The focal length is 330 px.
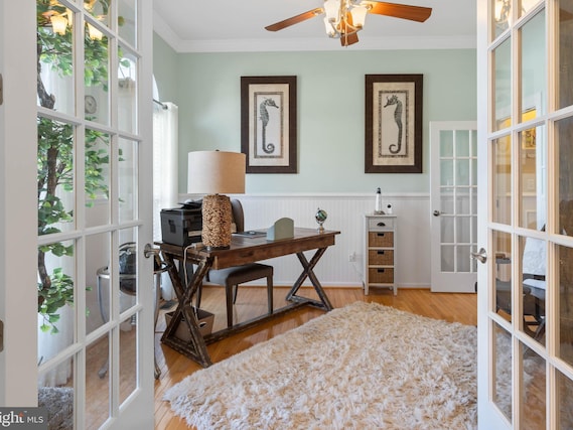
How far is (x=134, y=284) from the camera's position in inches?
52.4

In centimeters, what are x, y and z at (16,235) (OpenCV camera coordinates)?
(-61, 5, 78)

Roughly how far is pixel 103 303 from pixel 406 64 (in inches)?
153

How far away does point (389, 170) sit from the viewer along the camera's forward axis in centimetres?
381

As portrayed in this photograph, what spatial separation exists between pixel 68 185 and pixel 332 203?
10.2ft

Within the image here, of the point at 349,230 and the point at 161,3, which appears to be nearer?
the point at 161,3

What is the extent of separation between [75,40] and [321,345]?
82.3 inches

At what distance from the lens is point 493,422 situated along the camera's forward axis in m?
1.20

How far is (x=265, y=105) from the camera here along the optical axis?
3.88m

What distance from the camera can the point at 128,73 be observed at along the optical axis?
1283 millimetres

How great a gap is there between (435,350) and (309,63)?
128 inches

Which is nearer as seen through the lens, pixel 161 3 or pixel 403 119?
pixel 161 3

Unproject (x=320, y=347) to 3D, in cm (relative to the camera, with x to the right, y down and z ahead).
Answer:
(23, 90, 224)

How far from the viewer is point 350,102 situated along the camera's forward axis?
3841 mm

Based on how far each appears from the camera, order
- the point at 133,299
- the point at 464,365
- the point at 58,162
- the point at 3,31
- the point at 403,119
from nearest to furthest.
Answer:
the point at 3,31 < the point at 58,162 < the point at 133,299 < the point at 464,365 < the point at 403,119

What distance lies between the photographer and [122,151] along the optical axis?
49.4 inches

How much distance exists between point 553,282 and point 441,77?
355 centimetres

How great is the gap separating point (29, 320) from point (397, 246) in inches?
136

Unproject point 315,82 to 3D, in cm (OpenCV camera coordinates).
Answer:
(35, -155, 386)

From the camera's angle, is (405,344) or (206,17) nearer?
(405,344)

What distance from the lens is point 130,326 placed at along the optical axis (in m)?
1.30

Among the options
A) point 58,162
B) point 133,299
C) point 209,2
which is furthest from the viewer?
point 209,2

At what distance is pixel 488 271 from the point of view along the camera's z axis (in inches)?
49.1
